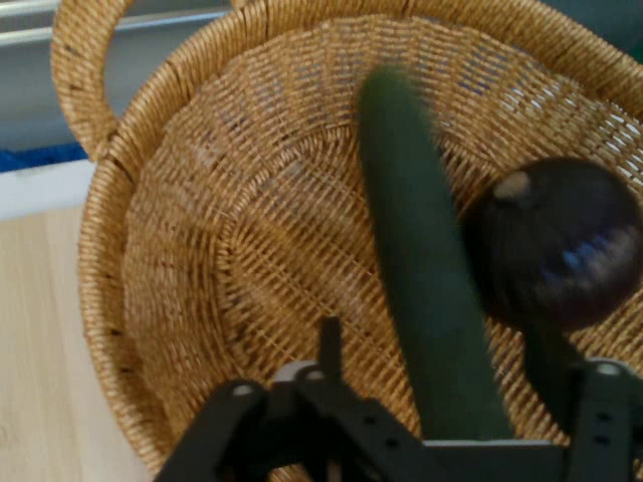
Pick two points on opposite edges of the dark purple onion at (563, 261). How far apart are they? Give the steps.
Actual size: about 7.5 cm
Endpoints: (530, 162), (585, 326)
Size in pixels = sqrt((585 - 530)^2 + (326 - 162)^2) = 173 px
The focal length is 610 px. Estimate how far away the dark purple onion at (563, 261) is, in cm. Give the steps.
Depth = focal length * actual size / size in pixels = 610 * 7.5 / 173 = 26.4 cm
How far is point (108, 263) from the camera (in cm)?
25.5
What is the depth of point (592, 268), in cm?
24.6
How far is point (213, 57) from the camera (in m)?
0.28
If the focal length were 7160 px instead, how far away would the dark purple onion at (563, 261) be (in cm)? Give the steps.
Depth = focal length * actual size / size in pixels = 7160 * 7.5 / 173 = 310.4 cm
